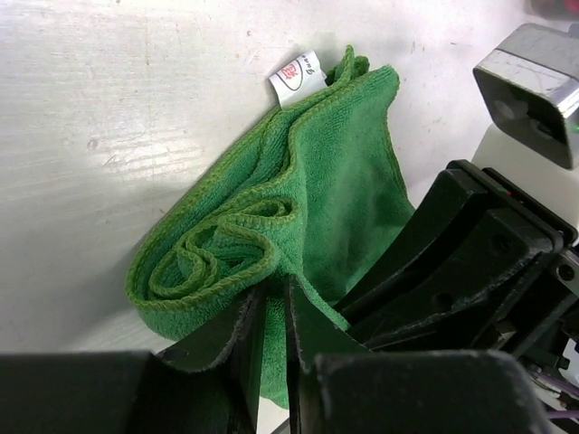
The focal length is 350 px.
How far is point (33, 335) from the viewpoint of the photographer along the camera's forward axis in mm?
119

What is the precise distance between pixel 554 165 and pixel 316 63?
0.110m

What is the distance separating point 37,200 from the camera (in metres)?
0.107

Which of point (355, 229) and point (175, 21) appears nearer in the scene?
point (175, 21)

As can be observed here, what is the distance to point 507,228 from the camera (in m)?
0.130

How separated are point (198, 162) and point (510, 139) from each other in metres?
0.138

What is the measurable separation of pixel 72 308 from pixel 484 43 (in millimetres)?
361

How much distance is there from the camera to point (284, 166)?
0.517ft

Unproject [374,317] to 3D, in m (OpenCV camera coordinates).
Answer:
(0.037, 0.046, 0.164)

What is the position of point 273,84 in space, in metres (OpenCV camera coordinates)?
(-0.010, -0.060, 0.155)

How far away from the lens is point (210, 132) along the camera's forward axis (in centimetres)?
14.3

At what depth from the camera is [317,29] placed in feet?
0.543

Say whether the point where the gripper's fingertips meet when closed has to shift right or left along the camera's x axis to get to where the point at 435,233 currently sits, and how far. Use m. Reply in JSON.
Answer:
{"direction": "right", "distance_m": 0.070}

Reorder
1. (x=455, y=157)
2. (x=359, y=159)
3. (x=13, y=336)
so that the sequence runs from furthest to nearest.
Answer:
(x=455, y=157)
(x=359, y=159)
(x=13, y=336)

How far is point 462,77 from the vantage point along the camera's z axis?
299mm

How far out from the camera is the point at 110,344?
142mm

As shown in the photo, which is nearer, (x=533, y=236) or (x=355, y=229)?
(x=533, y=236)

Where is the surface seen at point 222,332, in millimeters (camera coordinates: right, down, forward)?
(-18, 28, 87)

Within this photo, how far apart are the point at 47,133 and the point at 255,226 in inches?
2.83

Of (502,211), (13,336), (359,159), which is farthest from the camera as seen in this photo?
(359,159)

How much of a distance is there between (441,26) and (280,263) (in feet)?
0.712

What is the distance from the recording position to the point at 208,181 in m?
0.143

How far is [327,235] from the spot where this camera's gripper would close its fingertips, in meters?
0.055

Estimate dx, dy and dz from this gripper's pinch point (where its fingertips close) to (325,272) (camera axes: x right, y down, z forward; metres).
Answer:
(0.025, 0.005, 0.050)

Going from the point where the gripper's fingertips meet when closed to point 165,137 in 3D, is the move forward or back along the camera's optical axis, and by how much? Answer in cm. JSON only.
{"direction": "back", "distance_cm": 1.8}

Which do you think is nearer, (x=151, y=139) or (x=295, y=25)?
(x=151, y=139)
